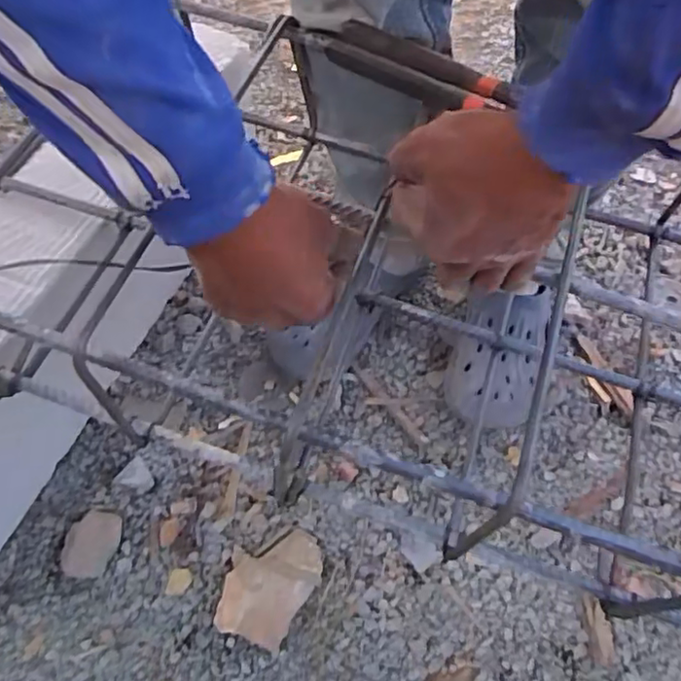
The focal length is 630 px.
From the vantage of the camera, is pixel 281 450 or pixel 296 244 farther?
pixel 281 450

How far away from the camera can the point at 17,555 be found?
0.58 m

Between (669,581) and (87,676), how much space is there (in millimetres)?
545

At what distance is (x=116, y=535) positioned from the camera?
0.59 metres

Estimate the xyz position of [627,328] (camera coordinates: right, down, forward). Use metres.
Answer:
(0.344, -0.015, 0.757)

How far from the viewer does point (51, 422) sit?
24.47 inches

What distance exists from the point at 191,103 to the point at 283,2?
38.17 inches

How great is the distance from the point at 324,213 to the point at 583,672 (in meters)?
0.48

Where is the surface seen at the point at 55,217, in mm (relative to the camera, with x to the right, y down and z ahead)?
(-243, -105, 539)

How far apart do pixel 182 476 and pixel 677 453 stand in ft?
1.75

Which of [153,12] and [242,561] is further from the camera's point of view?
[242,561]

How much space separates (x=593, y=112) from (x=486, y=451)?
1.552ft

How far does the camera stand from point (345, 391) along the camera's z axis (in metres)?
0.69

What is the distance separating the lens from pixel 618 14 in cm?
24.2

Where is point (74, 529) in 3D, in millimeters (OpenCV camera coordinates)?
(-244, 173, 579)

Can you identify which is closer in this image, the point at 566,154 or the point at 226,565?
the point at 566,154

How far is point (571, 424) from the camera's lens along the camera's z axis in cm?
69.7

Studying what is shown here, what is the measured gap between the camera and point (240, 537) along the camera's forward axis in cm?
59.9

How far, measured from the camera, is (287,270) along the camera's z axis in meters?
0.35

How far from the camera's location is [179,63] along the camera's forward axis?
0.27m

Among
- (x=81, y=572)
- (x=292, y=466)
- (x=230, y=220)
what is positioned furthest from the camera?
(x=292, y=466)

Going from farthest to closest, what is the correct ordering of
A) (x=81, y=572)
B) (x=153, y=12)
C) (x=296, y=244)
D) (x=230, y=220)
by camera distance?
(x=81, y=572) → (x=296, y=244) → (x=230, y=220) → (x=153, y=12)

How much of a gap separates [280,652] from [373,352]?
32.0 centimetres
